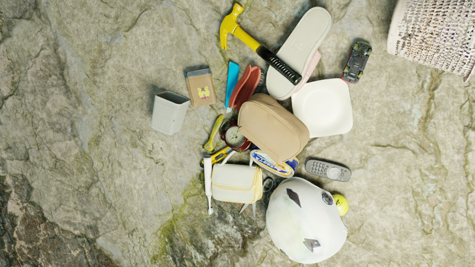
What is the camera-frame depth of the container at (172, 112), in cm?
109.6
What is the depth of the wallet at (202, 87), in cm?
107.5
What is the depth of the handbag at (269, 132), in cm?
95.8
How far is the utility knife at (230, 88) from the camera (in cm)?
105.4
